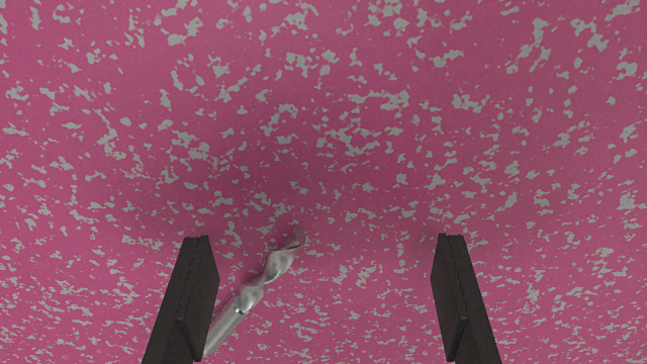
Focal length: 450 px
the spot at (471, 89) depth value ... 0.118 meters
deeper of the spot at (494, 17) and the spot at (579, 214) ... The spot at (579, 214)
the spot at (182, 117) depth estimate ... 0.124 meters
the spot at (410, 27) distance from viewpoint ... 0.108 meters
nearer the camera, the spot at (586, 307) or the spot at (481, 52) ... The spot at (481, 52)
